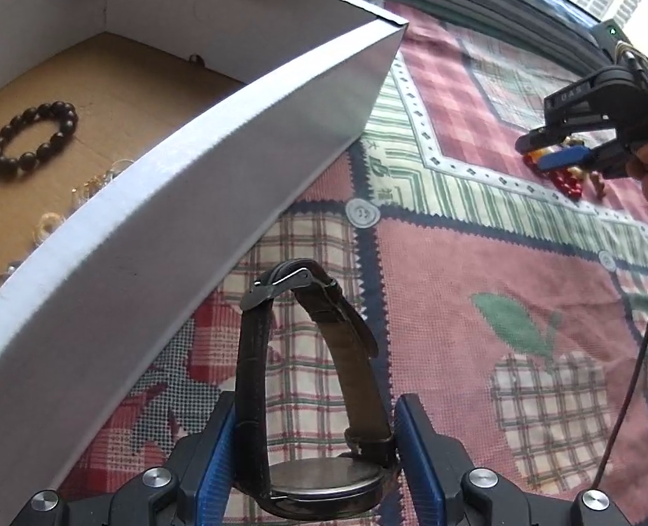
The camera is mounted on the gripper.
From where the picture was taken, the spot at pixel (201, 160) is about 115 millimeters away.
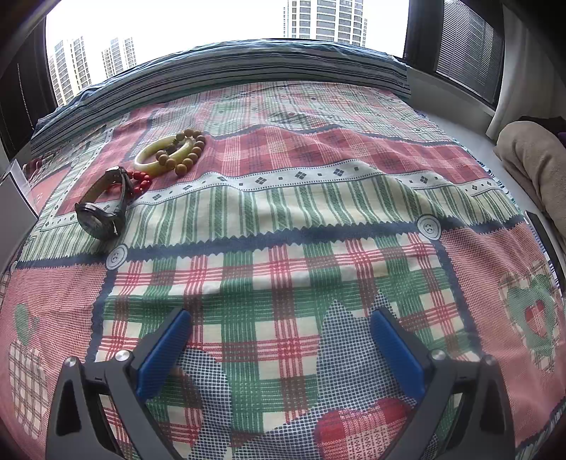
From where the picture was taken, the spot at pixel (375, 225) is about 148 millimeters away.
